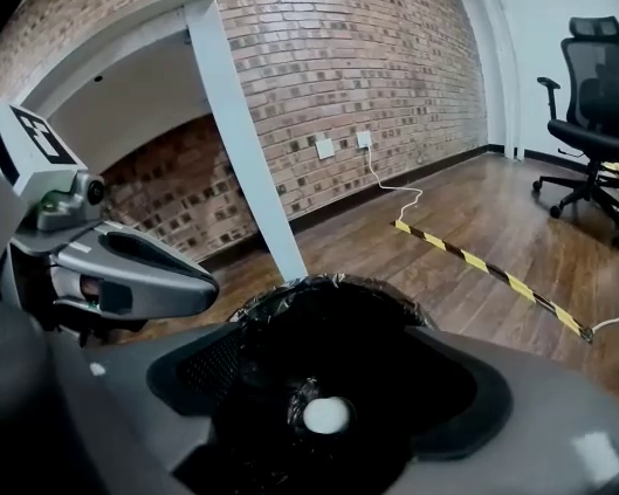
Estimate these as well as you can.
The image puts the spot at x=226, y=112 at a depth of 7.7 inches.
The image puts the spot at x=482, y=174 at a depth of 35.9 inches.
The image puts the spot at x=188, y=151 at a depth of 23.6 inches.
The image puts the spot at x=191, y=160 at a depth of 24.4 inches.
